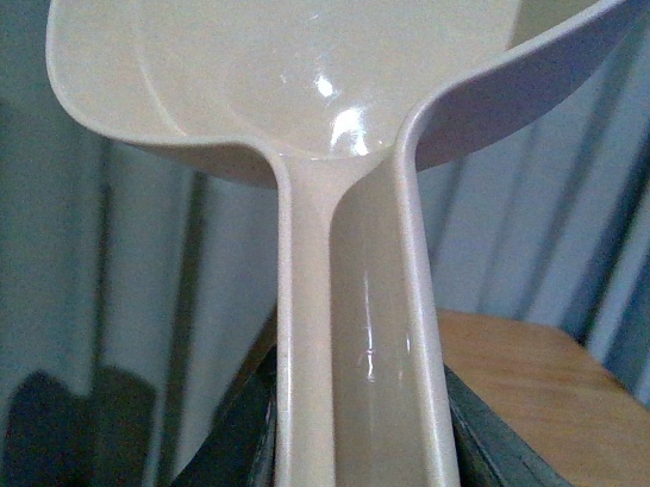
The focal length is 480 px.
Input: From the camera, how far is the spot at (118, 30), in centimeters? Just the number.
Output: 20.4
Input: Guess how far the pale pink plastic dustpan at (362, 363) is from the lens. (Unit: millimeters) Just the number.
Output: 89
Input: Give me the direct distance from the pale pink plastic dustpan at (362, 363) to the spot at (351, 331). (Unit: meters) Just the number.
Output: 0.007
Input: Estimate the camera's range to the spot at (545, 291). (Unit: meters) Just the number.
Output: 0.790
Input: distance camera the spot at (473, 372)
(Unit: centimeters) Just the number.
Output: 63.7
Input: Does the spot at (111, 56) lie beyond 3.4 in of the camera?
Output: yes
